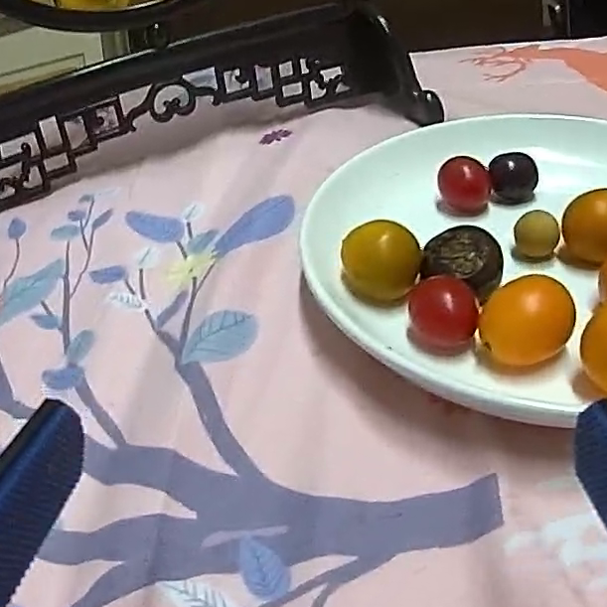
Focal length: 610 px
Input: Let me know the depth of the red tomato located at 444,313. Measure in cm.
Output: 24.0cm
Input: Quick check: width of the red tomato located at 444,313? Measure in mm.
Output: 28mm
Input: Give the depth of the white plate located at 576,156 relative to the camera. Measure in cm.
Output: 36.9cm
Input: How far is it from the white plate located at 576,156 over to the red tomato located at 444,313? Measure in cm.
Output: 19.0cm
